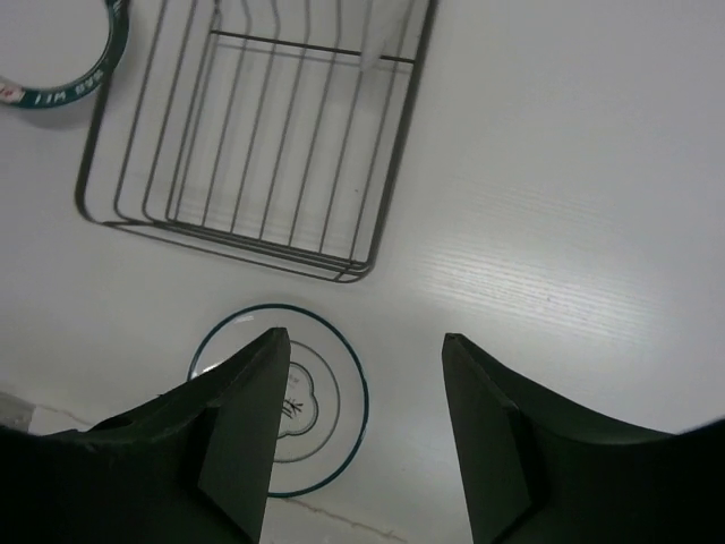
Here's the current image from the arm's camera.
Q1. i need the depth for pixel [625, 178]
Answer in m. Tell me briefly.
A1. Pixel [625, 178] appears at a camera distance of 0.388 meters.

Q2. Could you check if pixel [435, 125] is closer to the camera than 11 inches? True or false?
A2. false

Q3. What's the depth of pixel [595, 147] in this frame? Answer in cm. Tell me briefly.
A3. From the lens, pixel [595, 147] is about 39.3 centimeters away.

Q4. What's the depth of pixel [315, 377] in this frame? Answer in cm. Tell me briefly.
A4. The distance from the camera to pixel [315, 377] is 42.2 centimeters.

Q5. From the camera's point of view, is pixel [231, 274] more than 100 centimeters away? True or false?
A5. false

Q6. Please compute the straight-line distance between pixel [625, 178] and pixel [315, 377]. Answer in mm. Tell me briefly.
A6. Measured point to point, pixel [625, 178] and pixel [315, 377] are 333 millimeters apart.

